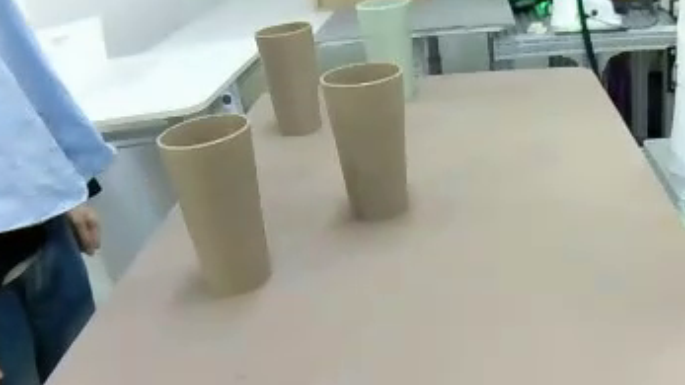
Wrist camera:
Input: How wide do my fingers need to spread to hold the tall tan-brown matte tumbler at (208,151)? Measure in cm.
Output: About 7.4 centimetres.
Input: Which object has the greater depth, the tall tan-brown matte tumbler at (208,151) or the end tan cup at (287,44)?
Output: The end tan cup.
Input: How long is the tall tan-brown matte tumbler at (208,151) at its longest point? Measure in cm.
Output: About 17.8 centimetres.
